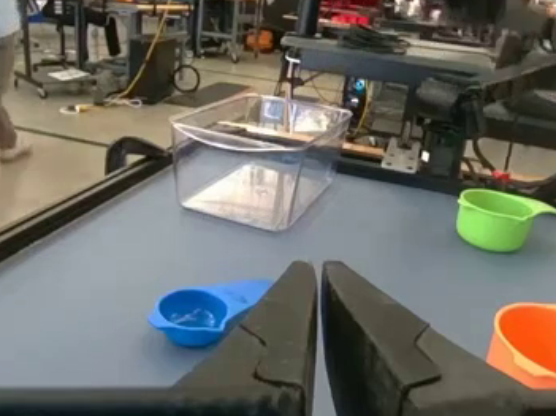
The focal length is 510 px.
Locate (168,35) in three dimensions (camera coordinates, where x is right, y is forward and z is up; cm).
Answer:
(-88.0, 407.3, 138.9)

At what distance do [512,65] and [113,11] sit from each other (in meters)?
3.98

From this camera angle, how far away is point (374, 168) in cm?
73.6

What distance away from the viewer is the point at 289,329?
0.238 feet

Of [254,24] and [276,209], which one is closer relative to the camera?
[276,209]

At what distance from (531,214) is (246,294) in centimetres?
33.6

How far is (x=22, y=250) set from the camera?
0.45 m

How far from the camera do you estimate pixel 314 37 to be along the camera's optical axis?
3.719 feet

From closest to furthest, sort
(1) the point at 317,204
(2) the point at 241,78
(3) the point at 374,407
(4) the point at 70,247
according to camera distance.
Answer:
(3) the point at 374,407 → (4) the point at 70,247 → (1) the point at 317,204 → (2) the point at 241,78

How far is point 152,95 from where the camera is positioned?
13.860ft

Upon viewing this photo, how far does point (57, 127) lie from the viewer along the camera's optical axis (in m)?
3.42

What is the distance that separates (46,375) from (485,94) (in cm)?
64.6

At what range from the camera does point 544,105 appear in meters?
1.04

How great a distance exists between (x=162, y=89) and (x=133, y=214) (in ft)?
12.74

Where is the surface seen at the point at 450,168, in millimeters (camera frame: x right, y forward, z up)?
(245, 729, 56)

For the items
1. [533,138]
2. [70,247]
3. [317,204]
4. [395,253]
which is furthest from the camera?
[533,138]

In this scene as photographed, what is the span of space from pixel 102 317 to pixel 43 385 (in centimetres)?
7.4

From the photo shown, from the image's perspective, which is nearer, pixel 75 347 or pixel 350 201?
pixel 75 347

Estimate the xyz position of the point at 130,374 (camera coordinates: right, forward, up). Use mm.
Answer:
(-95, 331, -107)

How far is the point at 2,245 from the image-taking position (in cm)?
43.7

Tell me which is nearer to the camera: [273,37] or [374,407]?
[374,407]

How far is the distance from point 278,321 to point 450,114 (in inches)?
26.63

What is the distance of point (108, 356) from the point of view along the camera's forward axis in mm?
343
